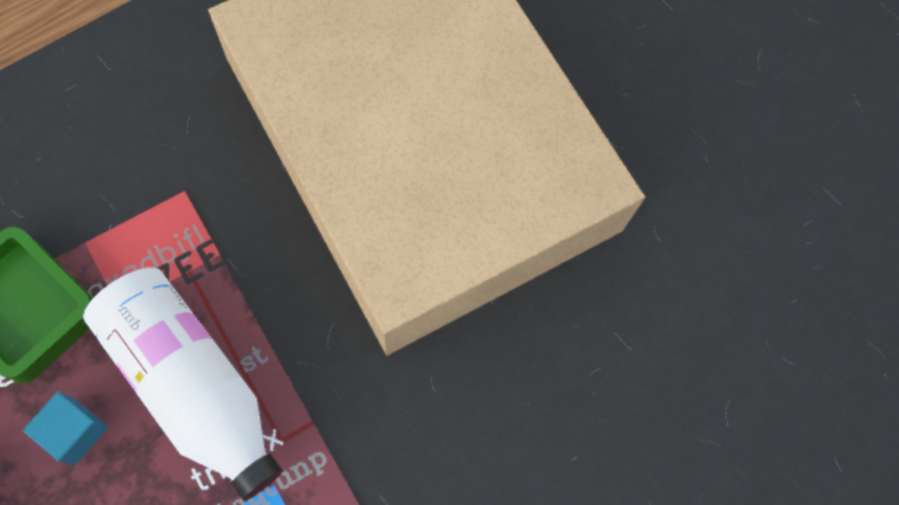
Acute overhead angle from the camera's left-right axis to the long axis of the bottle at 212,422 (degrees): 51
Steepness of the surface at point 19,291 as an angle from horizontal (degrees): 0
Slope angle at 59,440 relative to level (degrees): 0
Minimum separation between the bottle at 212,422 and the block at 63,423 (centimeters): 3.1
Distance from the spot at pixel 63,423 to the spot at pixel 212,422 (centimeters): 10.1
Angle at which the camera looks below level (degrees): 72
